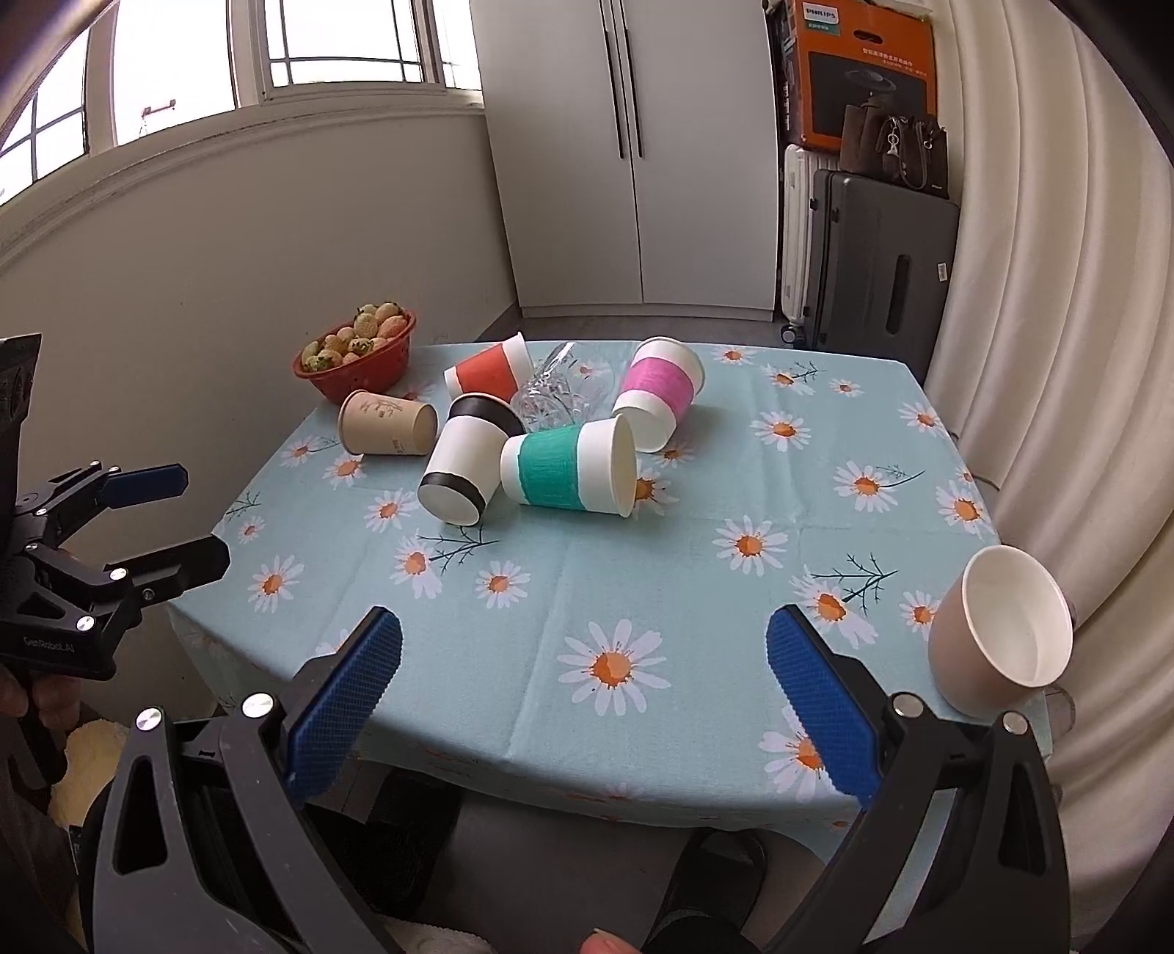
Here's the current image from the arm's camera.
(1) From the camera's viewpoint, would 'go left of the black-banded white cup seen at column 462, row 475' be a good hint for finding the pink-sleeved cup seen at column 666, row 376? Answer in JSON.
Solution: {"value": "no"}
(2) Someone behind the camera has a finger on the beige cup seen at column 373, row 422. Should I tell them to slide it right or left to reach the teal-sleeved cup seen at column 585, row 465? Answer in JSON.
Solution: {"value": "right"}
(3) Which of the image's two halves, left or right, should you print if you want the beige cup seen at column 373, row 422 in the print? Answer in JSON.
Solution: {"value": "left"}
